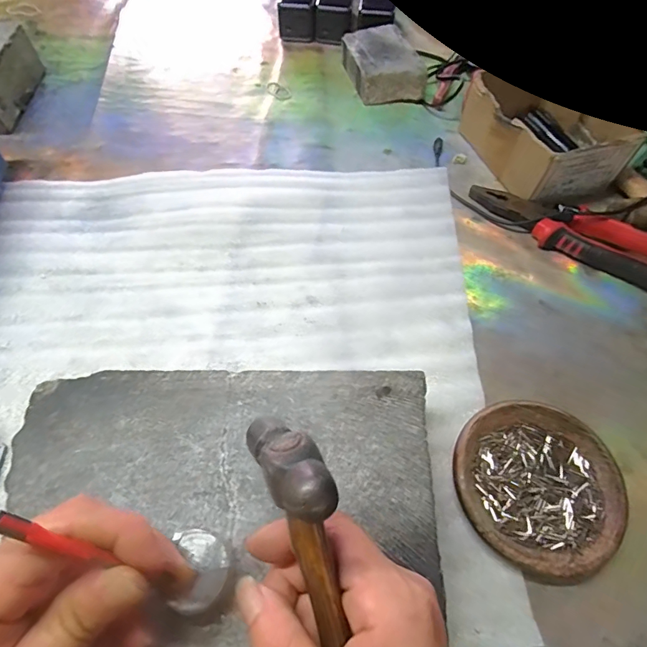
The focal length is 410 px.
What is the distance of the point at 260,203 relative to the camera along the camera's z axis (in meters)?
0.426

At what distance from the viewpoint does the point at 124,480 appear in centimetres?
23.6

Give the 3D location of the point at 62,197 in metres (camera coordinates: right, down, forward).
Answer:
(-0.275, -0.133, 0.436)

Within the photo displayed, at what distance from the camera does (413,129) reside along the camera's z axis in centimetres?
53.4

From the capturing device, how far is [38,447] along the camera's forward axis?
24.3 cm

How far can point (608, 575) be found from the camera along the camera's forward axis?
271 mm

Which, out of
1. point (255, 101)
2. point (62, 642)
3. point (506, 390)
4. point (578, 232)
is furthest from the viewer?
point (255, 101)

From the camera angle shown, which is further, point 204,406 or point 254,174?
point 254,174

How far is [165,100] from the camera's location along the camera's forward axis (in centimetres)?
55.6

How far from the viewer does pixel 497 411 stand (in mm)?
313

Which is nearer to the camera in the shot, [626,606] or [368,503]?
[368,503]

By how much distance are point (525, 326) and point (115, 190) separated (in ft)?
1.423

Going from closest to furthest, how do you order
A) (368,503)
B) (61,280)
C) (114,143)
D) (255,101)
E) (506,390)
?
(368,503) < (506,390) < (61,280) < (114,143) < (255,101)

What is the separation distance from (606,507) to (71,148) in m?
0.620

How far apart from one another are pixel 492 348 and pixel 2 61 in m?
0.641

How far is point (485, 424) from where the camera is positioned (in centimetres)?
30.8

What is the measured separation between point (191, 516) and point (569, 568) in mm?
231

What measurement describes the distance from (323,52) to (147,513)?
674 mm

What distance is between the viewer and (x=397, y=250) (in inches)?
16.24

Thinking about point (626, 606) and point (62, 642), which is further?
point (626, 606)

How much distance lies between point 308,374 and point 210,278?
6.48 inches

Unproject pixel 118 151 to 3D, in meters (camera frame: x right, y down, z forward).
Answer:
(-0.238, -0.199, 0.480)

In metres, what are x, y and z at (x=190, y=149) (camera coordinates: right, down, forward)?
(-0.158, -0.206, 0.492)
